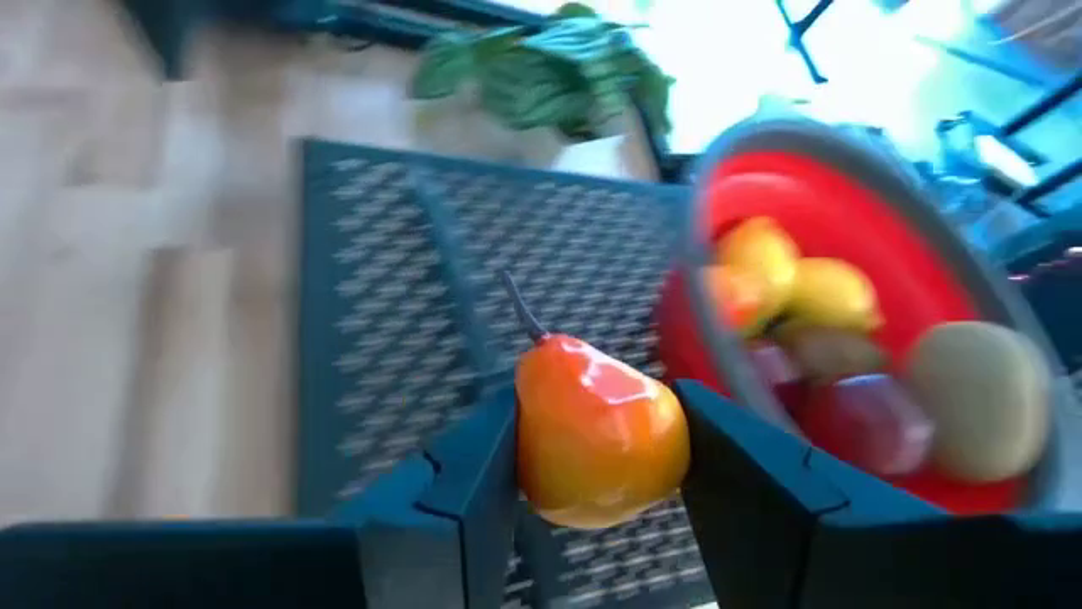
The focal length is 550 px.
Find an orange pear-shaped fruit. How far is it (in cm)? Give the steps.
Pixel: (602, 423)
Edge pixels: (519, 403), (671, 393)
Span in pixels = √((671 − 519)² + (403 − 393)²) = 152 px
Physical span ≈ 2.5 cm
Depth = focal length × physical span ÷ span in pixels = 550 × 2.5 ÷ 152 = 9.0 cm
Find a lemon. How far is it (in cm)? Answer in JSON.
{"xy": [832, 296], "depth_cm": 27.3}
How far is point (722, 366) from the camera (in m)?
0.176
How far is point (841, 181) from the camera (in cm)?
28.3
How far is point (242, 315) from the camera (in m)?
0.330
